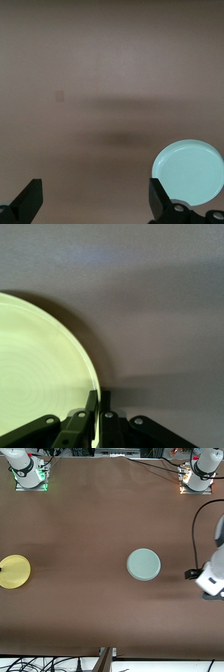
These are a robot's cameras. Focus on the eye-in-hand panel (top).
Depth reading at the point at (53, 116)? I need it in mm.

462 mm.

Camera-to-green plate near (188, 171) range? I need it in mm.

Close to 431 mm.

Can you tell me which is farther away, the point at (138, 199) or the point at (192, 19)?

The more distant is the point at (138, 199).

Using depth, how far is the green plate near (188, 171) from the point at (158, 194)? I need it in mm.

The distance is about 354 mm.

